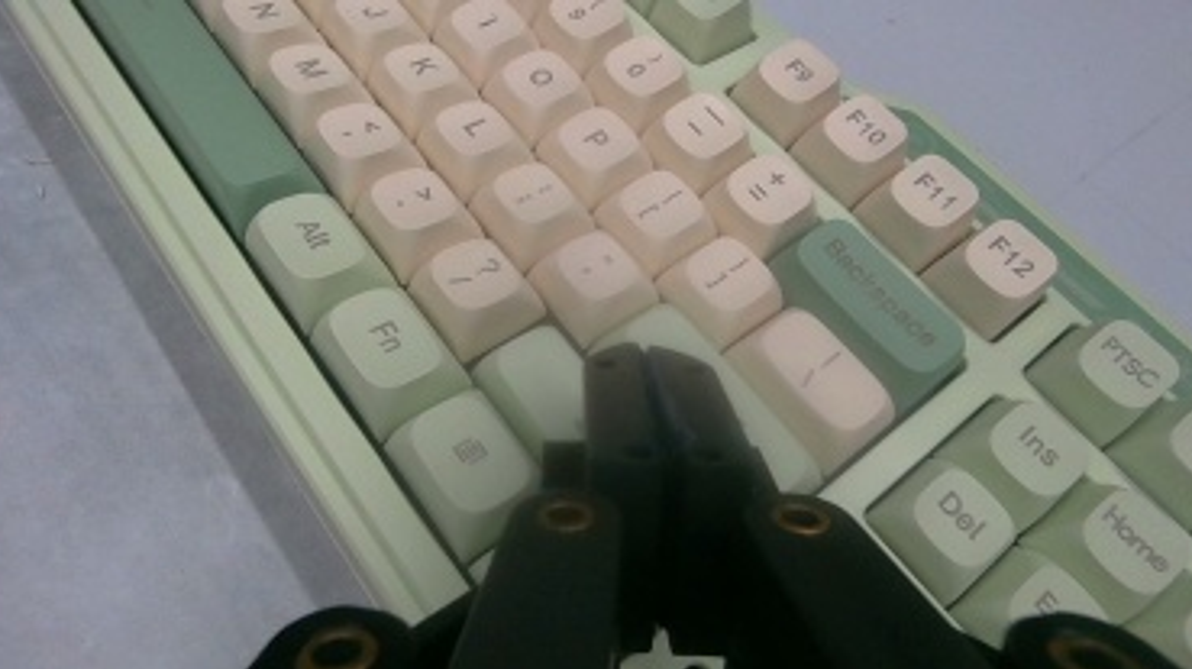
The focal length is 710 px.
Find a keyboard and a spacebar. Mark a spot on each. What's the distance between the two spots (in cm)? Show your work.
Keyboard: at (457, 189), depth ≈ 13.1 cm
Spacebar: at (214, 121), depth ≈ 12.6 cm
Difference across the image ≈ 4.5 cm
Depth difference = 13.1 - 12.6 = 0.5 cm
Straight-line distance = √(difference across the image² + depth difference²) = √(4.5² + 0.5²) = 4.5 cm
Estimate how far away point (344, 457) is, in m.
0.11
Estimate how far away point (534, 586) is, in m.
0.06
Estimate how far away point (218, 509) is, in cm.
12.1
